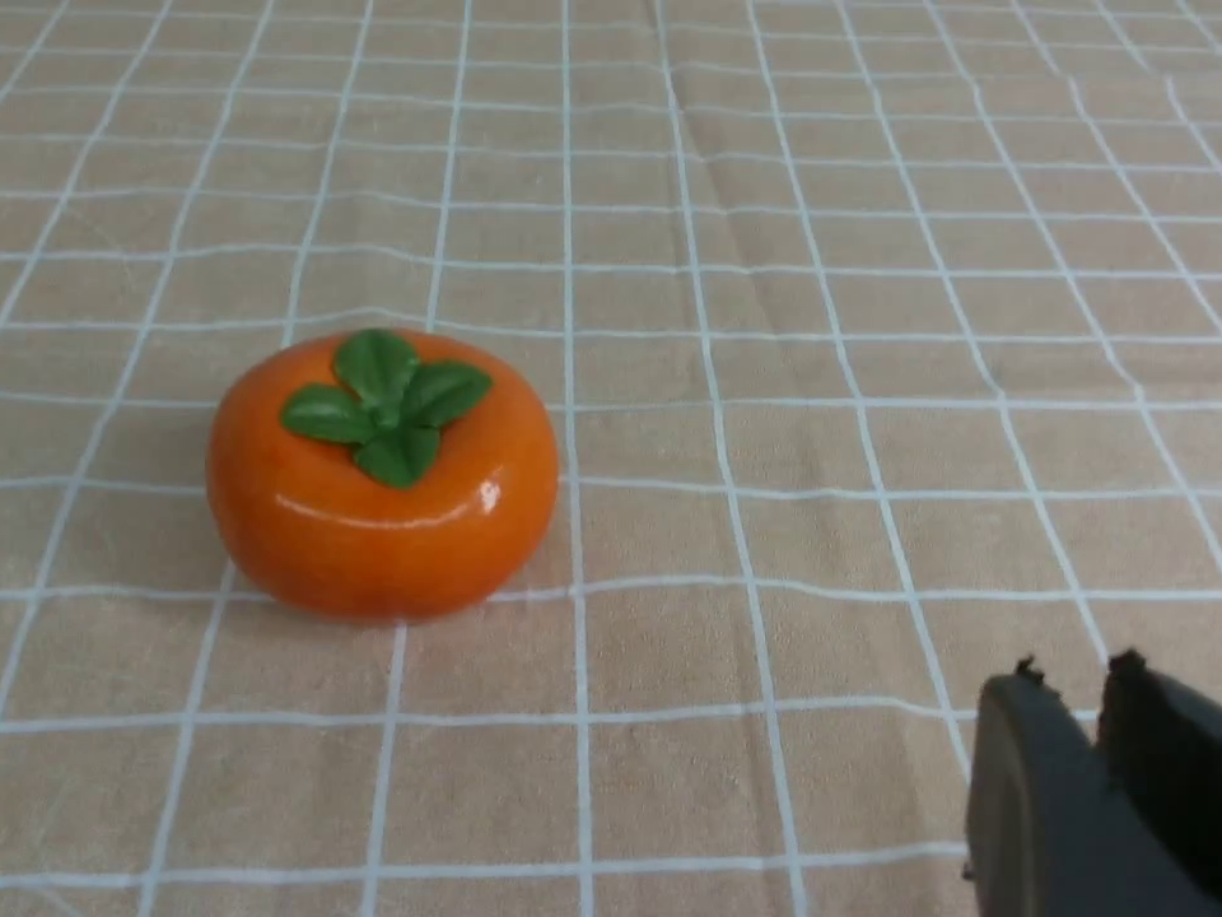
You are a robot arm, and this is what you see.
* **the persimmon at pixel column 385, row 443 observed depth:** 11.0 inches.
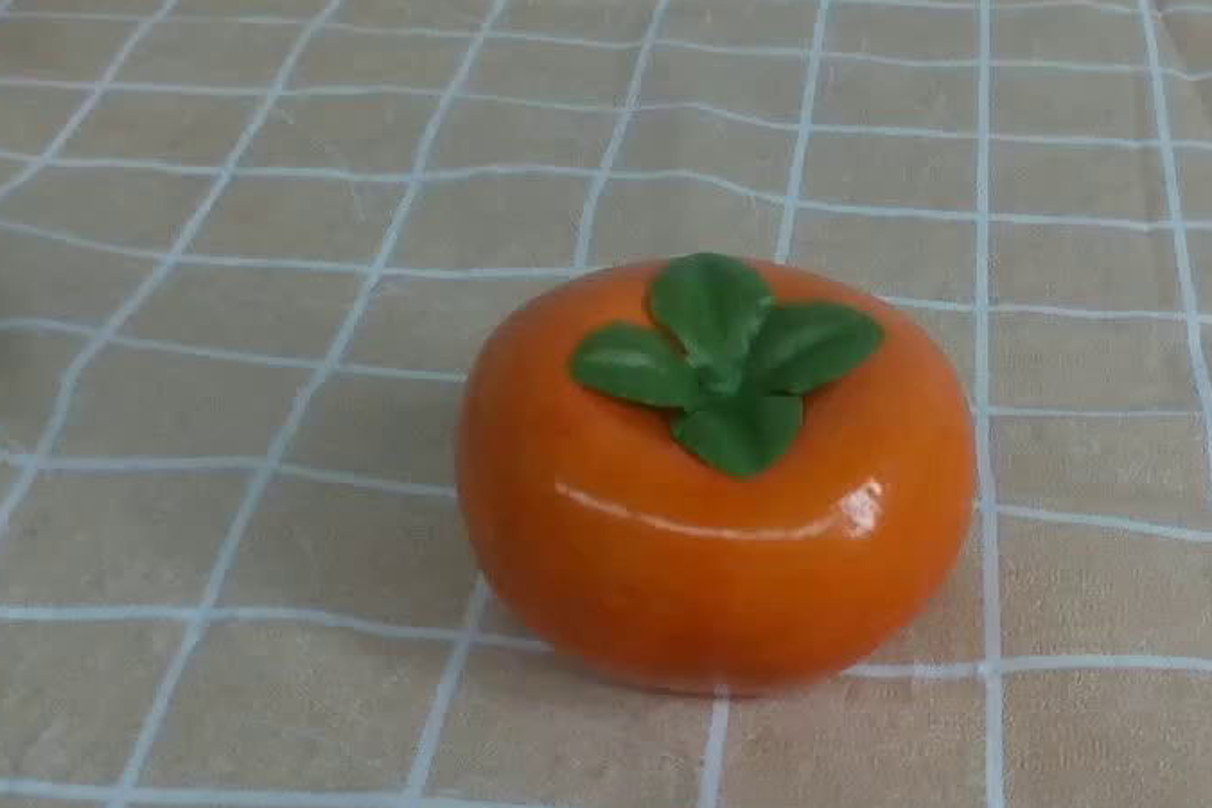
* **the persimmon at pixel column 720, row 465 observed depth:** 9.9 inches.
